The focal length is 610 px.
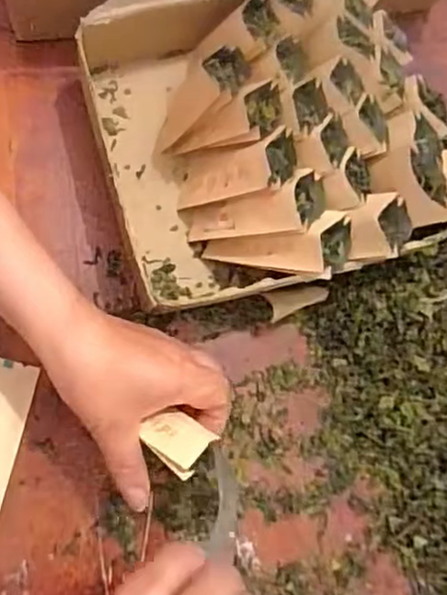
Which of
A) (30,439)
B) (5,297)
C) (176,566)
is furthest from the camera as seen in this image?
(30,439)

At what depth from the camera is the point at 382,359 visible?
487mm

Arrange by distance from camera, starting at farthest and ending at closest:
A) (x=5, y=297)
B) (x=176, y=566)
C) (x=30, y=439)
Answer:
1. (x=30, y=439)
2. (x=5, y=297)
3. (x=176, y=566)

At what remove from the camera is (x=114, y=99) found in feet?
1.580

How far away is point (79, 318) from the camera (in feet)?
1.190

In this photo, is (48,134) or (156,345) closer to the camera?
(156,345)

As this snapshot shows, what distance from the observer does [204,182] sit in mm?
450

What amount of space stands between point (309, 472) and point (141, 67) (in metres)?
0.335

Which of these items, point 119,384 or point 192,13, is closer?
point 119,384

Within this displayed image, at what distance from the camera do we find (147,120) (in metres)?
0.483

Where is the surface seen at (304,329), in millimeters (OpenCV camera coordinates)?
(58, 19, 495)

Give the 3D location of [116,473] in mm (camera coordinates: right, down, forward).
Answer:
(-65, 99, 385)

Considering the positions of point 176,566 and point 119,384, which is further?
point 119,384

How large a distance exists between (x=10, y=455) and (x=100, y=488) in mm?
66

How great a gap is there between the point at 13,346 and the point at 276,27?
0.303 m

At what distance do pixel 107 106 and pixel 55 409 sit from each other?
0.780 ft

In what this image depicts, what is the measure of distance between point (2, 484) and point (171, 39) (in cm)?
35.9

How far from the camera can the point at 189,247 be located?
479 mm

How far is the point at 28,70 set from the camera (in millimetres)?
479

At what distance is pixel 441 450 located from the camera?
1.574ft

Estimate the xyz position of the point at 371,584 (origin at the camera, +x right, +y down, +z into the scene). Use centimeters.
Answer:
(9.3, 18.3, 48.6)

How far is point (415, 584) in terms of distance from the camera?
48.7 centimetres

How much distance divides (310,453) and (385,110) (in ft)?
0.817
